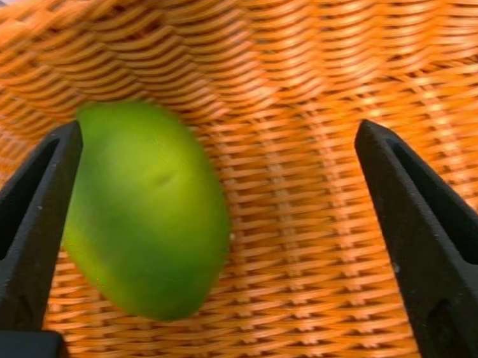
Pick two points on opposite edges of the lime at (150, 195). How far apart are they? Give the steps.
Real span: about 8.1 cm
Edge pixels: (138, 314), (160, 108)
Span in the image = sqrt((160 - 138)^2 + (314 - 108)^2) = 207 px
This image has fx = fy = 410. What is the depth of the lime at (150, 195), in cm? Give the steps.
Depth = focal length * real span / span in the image = 410 * 8.1 / 207 = 16.0 cm
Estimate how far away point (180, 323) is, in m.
0.189
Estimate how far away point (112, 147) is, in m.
0.152
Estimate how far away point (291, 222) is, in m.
0.183
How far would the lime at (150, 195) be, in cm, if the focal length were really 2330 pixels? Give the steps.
Depth = focal length * real span / span in the image = 2330 * 8.1 / 207 = 91.2 cm
